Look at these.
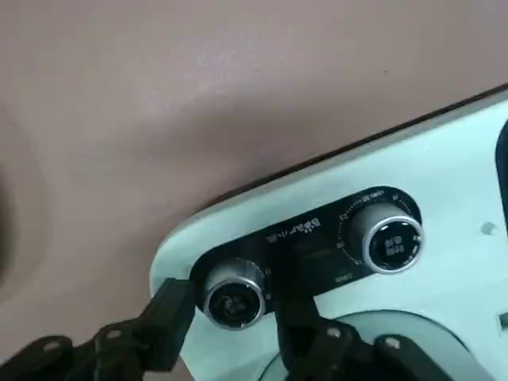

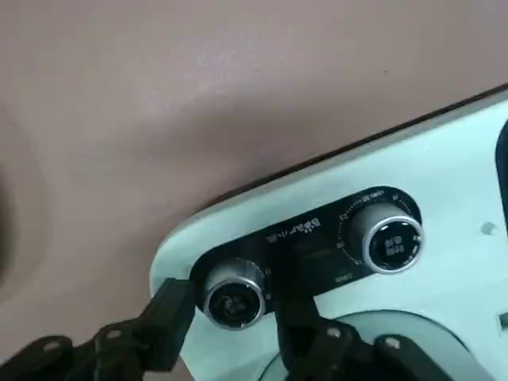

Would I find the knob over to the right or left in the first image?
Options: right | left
right
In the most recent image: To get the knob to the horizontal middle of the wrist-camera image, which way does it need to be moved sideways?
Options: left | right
left
